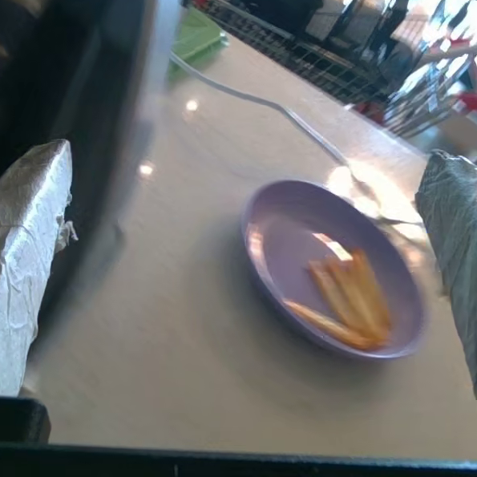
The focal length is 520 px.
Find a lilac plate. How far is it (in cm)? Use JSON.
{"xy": [300, 221], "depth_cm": 52.3}
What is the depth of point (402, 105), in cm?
121.4
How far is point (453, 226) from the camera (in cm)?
11.2
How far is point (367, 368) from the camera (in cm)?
43.4
